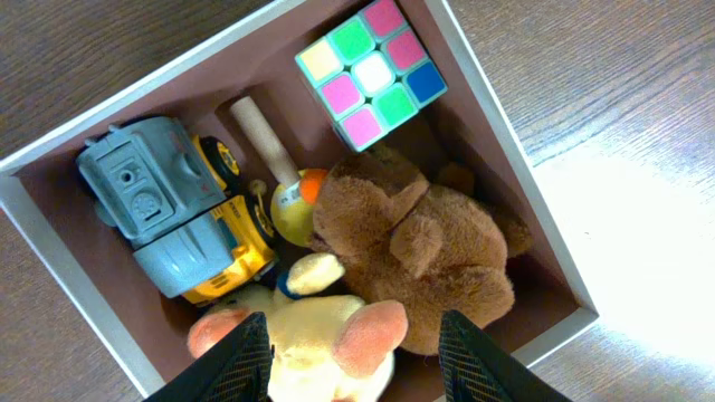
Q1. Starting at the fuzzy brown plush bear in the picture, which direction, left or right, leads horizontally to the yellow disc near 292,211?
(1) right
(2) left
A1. (2) left

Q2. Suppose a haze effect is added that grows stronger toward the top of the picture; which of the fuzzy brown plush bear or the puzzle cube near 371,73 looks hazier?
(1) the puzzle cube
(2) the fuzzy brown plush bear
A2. (1) the puzzle cube

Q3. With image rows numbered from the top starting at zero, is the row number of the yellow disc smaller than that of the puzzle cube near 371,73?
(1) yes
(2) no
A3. (2) no

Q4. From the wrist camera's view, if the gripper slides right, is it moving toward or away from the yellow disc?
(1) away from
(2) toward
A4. (1) away from

